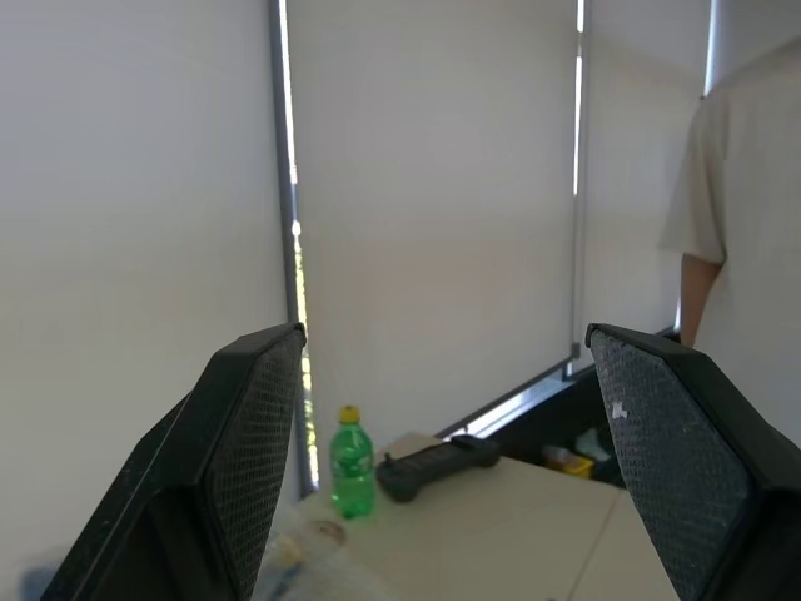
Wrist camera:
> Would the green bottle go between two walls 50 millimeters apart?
No
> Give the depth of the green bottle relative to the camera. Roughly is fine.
Approx. 685 millimeters
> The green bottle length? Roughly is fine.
Approx. 158 millimeters
